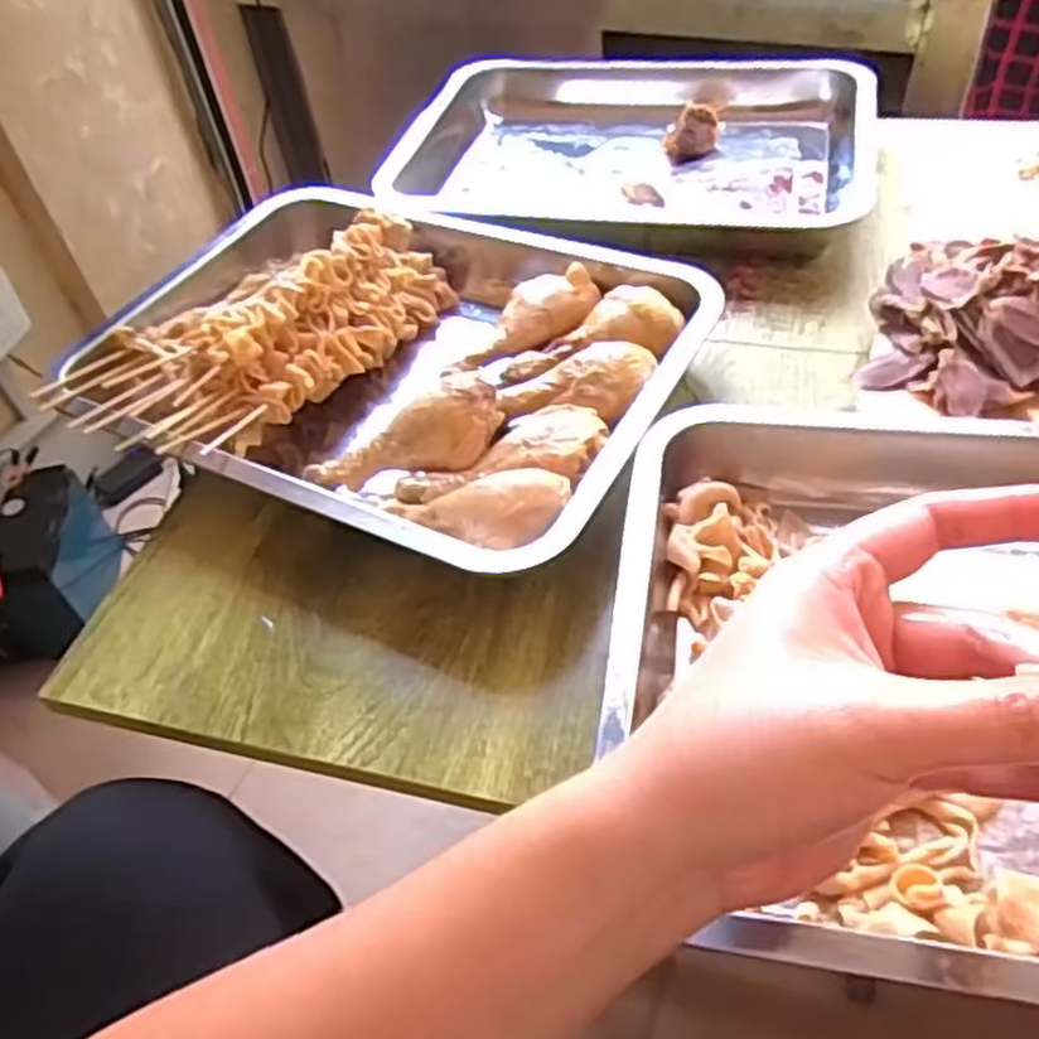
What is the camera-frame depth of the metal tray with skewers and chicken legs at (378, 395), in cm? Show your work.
Edge pixels: (129, 303), (613, 486)
Actual size across the view ≈ 32.1 cm
Size in the image = sqrt((613 - 129)^2 + (486 - 303)^2) = 517 px
Focal length ≈ 870 px
Distance = focal length * actual size / size in the image = 870 * 32.1 / 517 = 54.0 cm
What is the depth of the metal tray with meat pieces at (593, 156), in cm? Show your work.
Edge pixels: (378, 166), (876, 172)
Actual size across the view ≈ 39.8 cm
Size in the image = sqrt((876 - 378)^2 + (172 - 166)^2) = 498 px
Distance = focal length * actual size / size in the image = 870 * 39.8 / 498 = 69.5 cm
